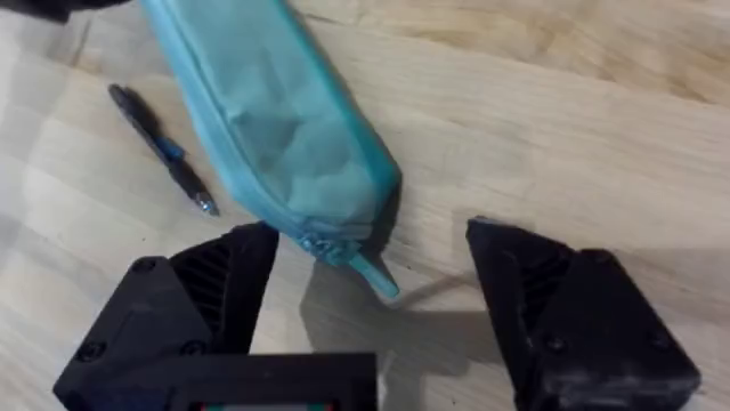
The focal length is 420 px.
What's farther from the viewpoint: the point at [70, 174] or the point at [260, 93]? Answer in a sentence.
=> Between the point at [70, 174] and the point at [260, 93], the greater distance from the camera belongs to the point at [70, 174].
Guess how far the point at [105, 225] is from the lens. Answer in a sentence.
=> Along the camera's viewing axis, the point at [105, 225] is 31.8 cm out.
How far does the point at [449, 283] lie from the point of view of this shot? Answer in a sentence.
=> Along the camera's viewing axis, the point at [449, 283] is 23.4 cm out.
Between the point at [189, 208] and the point at [624, 97], which is at greater depth? Answer in a sentence.
=> Of the point at [189, 208] and the point at [624, 97], the camera is farther from the point at [189, 208].
What's the range from the camera to the point at [321, 186]? Answer in a sentence.
=> In camera coordinates, the point at [321, 186] has a depth of 20.4 cm.
distance the point at [189, 208] and the point at [105, 225]
Answer in a sentence.
=> Measured in 3D, the distance from the point at [189, 208] to the point at [105, 225] is 7.8 cm.
dist the point at [260, 93] to the point at [321, 186]? Answer in a sentence.
=> The segment joining the point at [260, 93] and the point at [321, 186] has a length of 5.5 cm.
